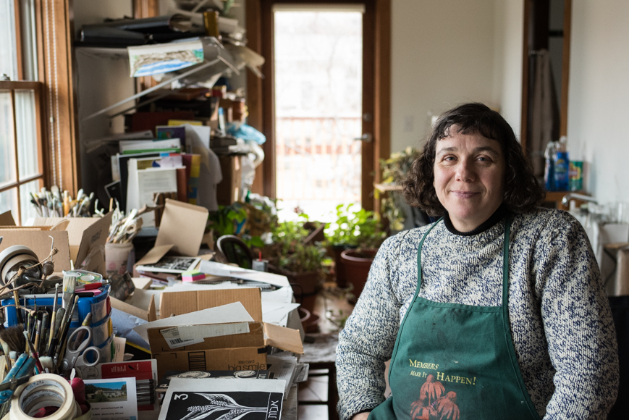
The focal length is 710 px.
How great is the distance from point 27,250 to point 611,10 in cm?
300

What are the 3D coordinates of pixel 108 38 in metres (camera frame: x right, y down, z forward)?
(-0.81, -0.67, 2.87)

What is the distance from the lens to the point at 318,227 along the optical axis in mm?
5499

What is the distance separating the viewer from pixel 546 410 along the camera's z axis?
1324 millimetres

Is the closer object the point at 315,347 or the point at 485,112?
the point at 485,112

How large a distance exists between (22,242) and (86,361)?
57cm

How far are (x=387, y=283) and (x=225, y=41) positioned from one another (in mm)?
2432

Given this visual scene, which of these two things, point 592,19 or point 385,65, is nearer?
point 592,19

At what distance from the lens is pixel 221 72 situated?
341cm

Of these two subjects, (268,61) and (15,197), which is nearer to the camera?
(15,197)

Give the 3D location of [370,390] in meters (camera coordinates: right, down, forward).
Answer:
(0.13, 0.41, 1.57)

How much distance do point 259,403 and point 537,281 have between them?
0.60m

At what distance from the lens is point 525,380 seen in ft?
4.60

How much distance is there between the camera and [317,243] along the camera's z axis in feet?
16.6

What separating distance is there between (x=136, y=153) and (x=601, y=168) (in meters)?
2.28

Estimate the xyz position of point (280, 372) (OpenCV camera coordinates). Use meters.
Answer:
(-0.07, 0.36, 1.55)

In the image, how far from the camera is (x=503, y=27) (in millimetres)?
5372

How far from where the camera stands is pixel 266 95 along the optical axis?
5.75 meters

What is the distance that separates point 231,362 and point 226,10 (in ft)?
11.9

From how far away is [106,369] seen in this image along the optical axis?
1324 millimetres

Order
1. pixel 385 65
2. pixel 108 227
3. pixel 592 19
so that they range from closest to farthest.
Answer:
pixel 108 227, pixel 592 19, pixel 385 65

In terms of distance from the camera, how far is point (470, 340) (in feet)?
4.59

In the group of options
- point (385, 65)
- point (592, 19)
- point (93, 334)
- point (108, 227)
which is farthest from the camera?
point (385, 65)
